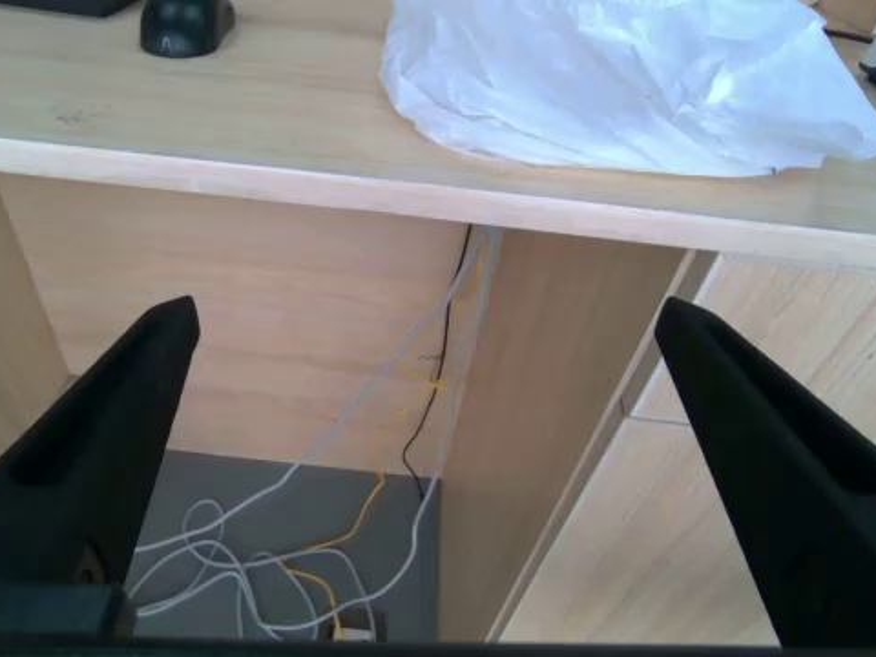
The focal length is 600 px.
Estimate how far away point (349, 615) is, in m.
1.07
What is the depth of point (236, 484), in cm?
124.3
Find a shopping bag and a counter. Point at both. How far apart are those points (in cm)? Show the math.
Shopping bag: pixel (628, 83), depth ~ 25.9 cm
Counter: pixel (170, 165), depth ~ 27.2 cm
Gap across the image ~ 20.6 cm
Depth gap = 27.2 - 25.9 = 1.3 cm
Straight-line distance = sqrt(gap across the image**2 + depth gap**2) = sqrt(20.6**2 + 1.3**2) = 20.6 cm
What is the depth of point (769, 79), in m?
0.23
